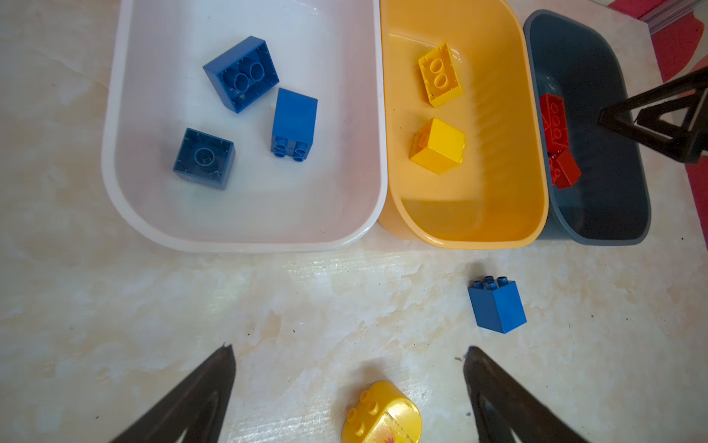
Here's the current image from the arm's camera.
If one person said the blue lego at pixel (242, 74) is left of the square yellow brick at pixel (438, 142) and another said the square yellow brick at pixel (438, 142) is left of the blue lego at pixel (242, 74), which claim would be right, the first claim or the second claim?
=> the first claim
To widen the gap between the blue lego at pixel (242, 74) and the square yellow brick at pixel (438, 142) by nudging only the square yellow brick at pixel (438, 142), which side of the square yellow brick at pixel (438, 142) do you touch, left or right, in the camera's view?
=> left
If the yellow tub at pixel (480, 206) gets towed away from the middle of the image, which side goes first, right or left?
=> right
